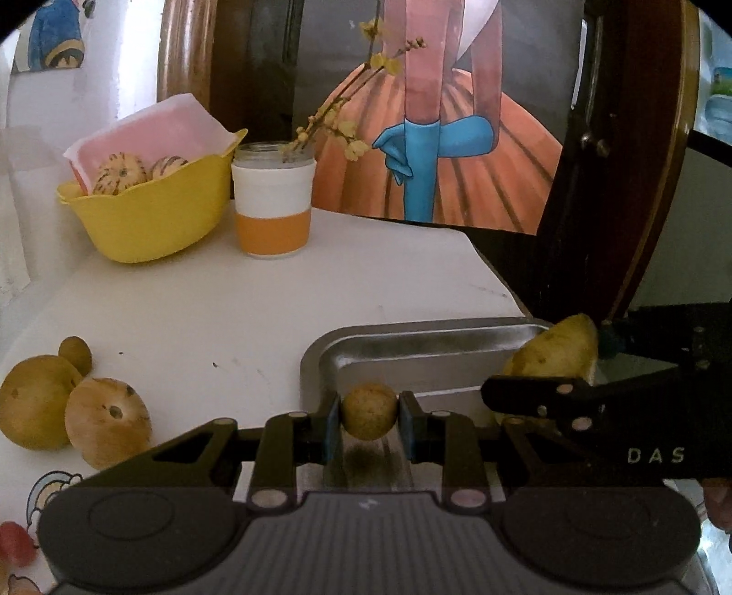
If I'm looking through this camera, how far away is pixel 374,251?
~36.7 centimeters.
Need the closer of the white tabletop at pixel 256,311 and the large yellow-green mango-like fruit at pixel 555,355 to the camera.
The large yellow-green mango-like fruit.
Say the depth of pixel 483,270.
~36.7 centimeters.
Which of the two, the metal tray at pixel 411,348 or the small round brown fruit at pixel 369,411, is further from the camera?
The metal tray.
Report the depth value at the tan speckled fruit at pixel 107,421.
~11.7 centimeters.
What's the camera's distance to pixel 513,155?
~64.0 centimeters.
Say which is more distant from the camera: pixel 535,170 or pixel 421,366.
Pixel 535,170.
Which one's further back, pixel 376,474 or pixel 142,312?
Pixel 142,312.
